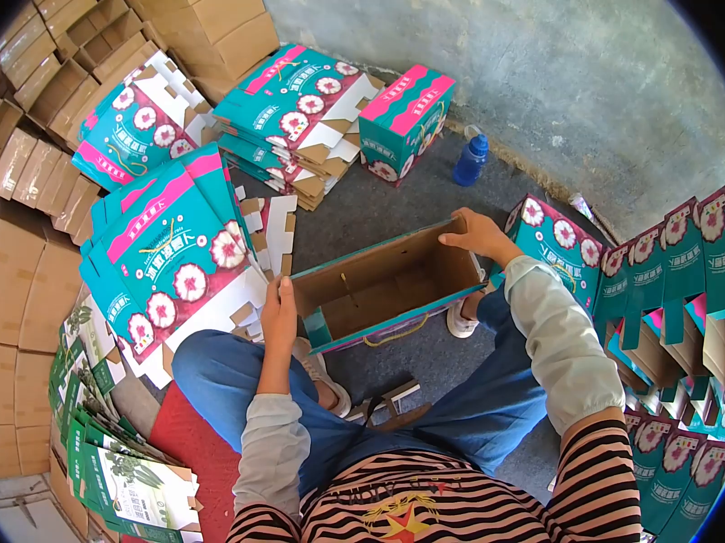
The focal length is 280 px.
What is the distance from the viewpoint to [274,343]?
389 millimetres

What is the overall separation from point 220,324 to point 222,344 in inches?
10.82

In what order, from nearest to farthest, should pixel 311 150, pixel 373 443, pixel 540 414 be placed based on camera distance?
pixel 540 414 → pixel 373 443 → pixel 311 150

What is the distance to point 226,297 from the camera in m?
0.613

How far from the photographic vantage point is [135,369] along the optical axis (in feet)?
1.794

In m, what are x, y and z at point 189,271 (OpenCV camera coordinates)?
(-0.418, -0.004, 0.582)

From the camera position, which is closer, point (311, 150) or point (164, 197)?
point (164, 197)

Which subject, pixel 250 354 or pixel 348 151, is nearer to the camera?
pixel 250 354

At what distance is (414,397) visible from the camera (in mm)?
693

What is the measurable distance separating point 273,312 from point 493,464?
457 mm

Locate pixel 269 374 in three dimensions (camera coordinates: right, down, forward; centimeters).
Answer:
(-13.3, 14.8, 36.8)

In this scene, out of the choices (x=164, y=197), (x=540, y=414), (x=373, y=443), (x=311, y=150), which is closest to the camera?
(x=540, y=414)

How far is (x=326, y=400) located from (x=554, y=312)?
0.507m

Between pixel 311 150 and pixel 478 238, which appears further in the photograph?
pixel 311 150

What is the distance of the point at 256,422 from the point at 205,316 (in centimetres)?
37.9

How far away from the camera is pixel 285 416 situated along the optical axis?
0.323 meters

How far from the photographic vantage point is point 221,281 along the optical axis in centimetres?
60.6

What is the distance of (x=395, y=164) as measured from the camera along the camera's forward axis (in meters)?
0.748

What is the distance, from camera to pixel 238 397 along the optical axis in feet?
1.112

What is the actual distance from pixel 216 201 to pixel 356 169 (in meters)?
0.461

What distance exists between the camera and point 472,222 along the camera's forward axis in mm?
428

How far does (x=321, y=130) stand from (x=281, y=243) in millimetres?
376

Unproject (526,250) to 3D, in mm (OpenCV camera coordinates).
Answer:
(445, -60, 663)
